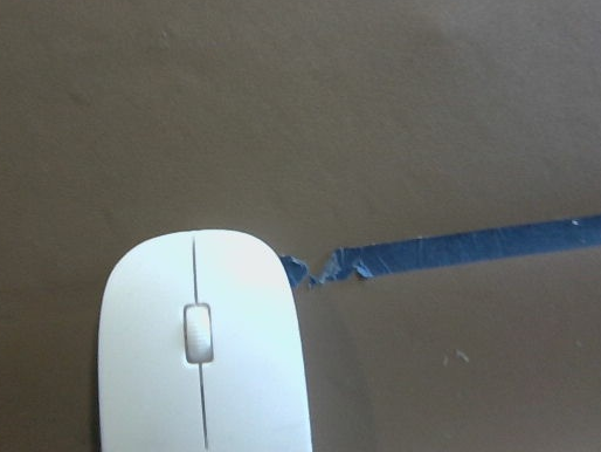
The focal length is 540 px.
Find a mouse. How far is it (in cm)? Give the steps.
Pixel: (201, 361)
Endpoints: (98, 340), (299, 340)
Size in pixels = 299 - 98 = 201 px
True size ~ 5.6 cm
Distance from the camera = focal length * true size / size in pixels = 540 * 5.6 / 201 = 15.0 cm
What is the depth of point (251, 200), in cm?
17.0
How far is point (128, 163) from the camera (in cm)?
16.9
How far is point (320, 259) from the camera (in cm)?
17.1
